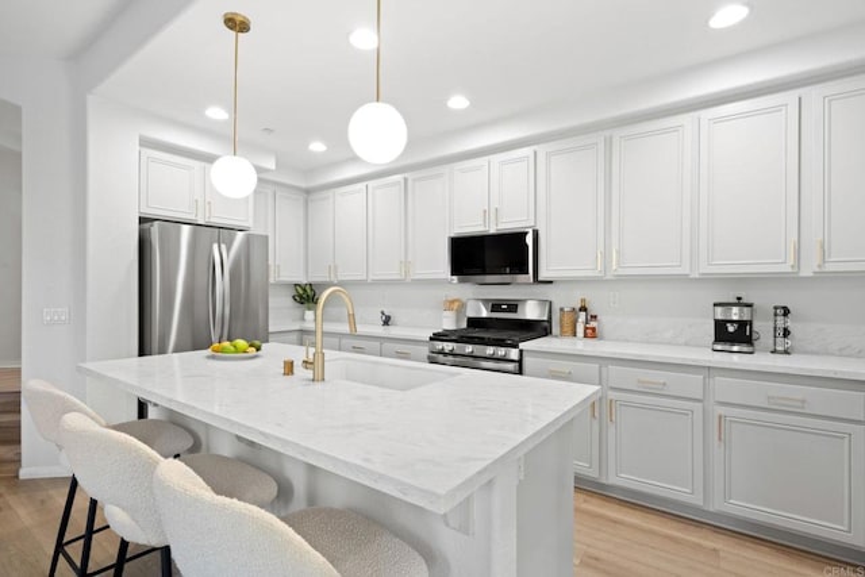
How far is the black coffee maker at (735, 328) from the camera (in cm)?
263.9
